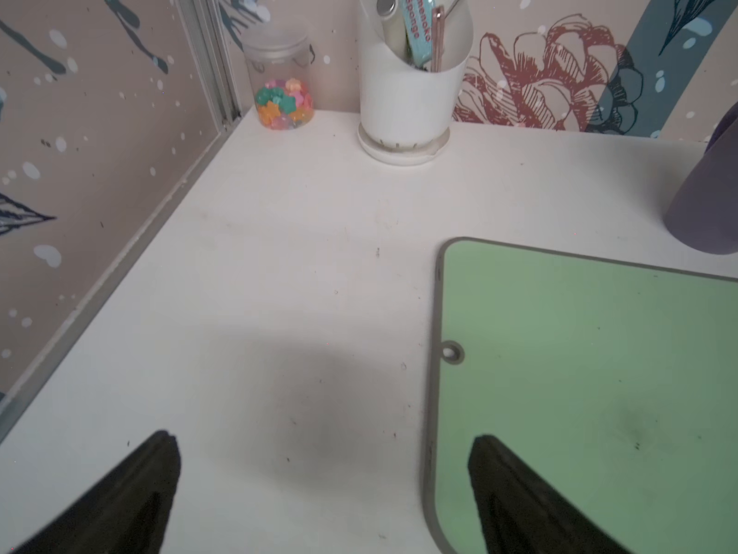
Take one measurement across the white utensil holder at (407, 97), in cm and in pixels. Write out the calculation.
Physical size: about 11.0 cm
Edge pixels: (360, 82), (461, 82)
Size in the image = 461 - 360 = 101 px
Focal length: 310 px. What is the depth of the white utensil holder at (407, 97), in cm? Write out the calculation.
Depth = focal length * physical size / size in the image = 310 * 11.0 / 101 = 33.8 cm
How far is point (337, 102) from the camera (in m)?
0.501
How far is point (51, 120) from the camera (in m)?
0.297
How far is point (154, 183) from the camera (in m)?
0.419
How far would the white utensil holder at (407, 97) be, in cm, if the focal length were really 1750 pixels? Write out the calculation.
Depth = focal length * physical size / size in the image = 1750 * 11.0 / 101 = 190.6 cm
